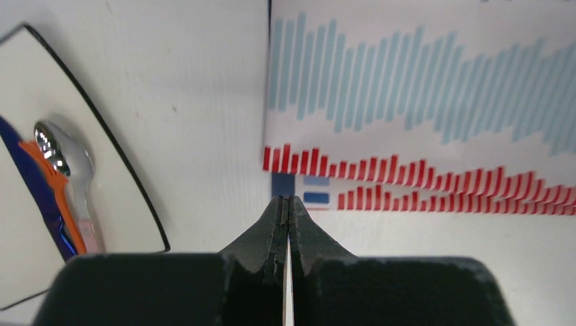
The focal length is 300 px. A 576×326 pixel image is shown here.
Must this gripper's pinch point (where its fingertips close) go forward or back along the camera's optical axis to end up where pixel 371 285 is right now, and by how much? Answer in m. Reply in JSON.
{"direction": "back", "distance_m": 0.121}

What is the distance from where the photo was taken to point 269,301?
44 millimetres

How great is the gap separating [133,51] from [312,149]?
0.601ft

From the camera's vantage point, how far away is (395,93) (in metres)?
0.255

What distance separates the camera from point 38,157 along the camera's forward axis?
0.830 feet

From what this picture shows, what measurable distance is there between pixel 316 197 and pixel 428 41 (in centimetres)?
17.2

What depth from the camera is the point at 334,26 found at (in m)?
0.244

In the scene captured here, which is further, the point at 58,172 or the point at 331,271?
the point at 58,172

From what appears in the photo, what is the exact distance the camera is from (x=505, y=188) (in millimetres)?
263

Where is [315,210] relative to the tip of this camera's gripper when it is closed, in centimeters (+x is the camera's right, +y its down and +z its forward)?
(2.3, 3.5, 12.9)

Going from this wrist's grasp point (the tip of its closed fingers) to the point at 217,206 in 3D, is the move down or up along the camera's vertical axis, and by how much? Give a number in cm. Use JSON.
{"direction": "down", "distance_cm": 3.2}

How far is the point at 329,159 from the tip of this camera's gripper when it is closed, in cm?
12.0

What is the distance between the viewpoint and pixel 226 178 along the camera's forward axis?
0.278 meters

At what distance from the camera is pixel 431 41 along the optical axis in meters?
0.244

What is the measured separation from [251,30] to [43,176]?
9.62 inches

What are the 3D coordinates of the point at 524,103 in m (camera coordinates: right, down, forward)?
(0.210, -0.046, 0.248)

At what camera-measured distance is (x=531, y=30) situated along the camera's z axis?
0.233 meters

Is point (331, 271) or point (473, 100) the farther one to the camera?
point (473, 100)

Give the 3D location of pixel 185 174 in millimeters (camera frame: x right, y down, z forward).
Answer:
(-106, 19, 277)

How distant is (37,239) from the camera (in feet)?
0.990

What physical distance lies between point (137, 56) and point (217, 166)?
12.1 cm

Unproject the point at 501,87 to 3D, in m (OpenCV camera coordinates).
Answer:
(0.187, -0.060, 0.246)

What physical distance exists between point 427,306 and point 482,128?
0.930ft

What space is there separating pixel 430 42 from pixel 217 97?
7.70 inches

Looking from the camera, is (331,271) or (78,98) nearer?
(331,271)
